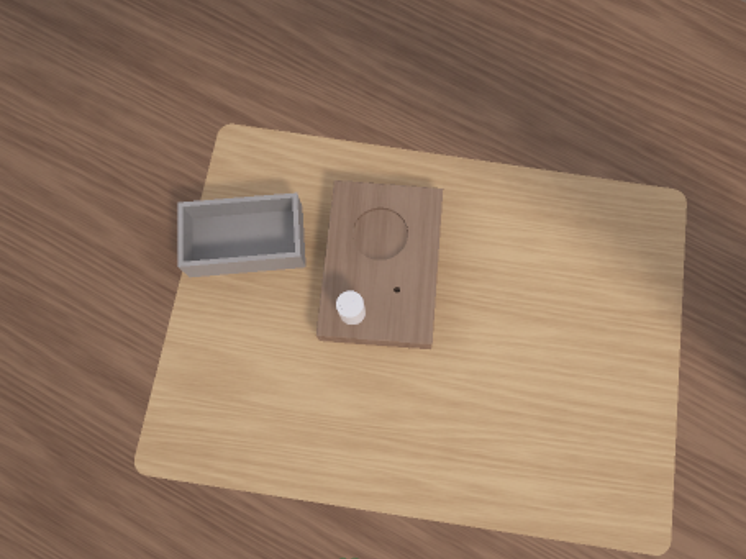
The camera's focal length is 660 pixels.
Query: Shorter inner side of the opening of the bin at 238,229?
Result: about 3.8 centimeters
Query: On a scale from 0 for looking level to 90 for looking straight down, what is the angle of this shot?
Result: about 74°
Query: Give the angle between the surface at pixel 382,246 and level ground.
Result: about 0°
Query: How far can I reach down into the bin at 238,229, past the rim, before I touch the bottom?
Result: about 2.1 centimeters
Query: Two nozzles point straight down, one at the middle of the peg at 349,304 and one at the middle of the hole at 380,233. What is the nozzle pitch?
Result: about 5.7 centimeters
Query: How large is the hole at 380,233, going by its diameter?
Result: about 3.8 centimeters
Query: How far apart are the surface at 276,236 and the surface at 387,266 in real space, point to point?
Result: about 8.3 centimeters
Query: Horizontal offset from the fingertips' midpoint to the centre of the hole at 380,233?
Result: about 17.0 centimeters
